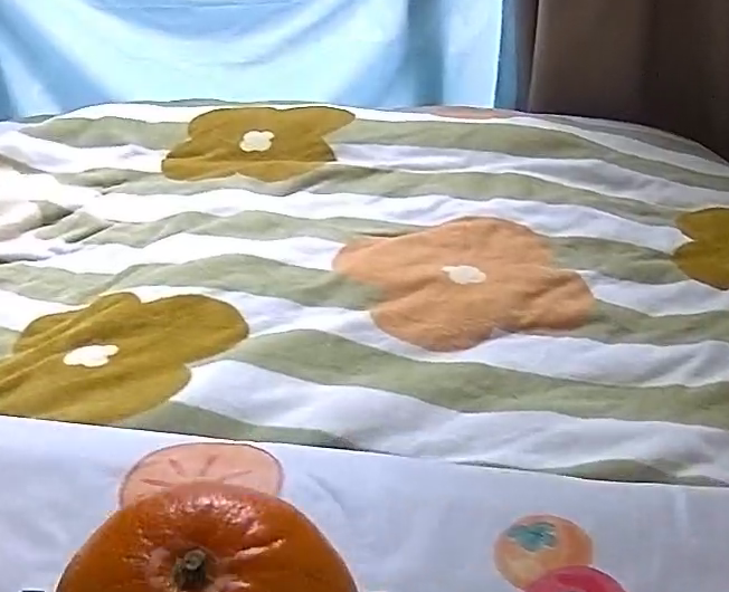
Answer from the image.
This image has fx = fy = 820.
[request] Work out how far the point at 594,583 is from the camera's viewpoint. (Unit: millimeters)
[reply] 355 mm
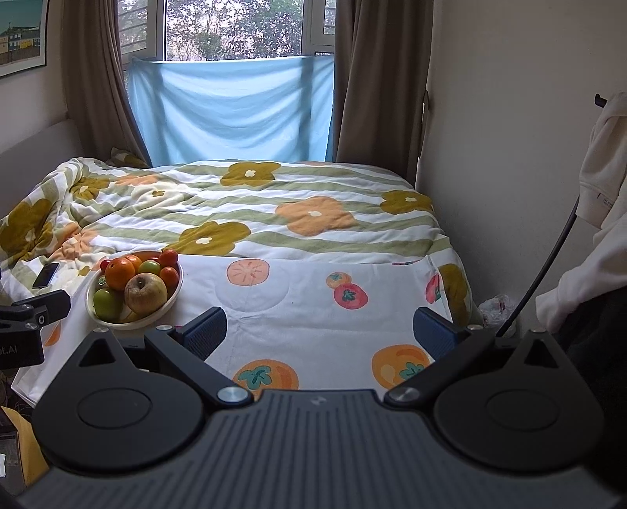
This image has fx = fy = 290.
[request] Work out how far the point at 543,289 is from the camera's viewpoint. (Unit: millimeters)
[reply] 671 mm
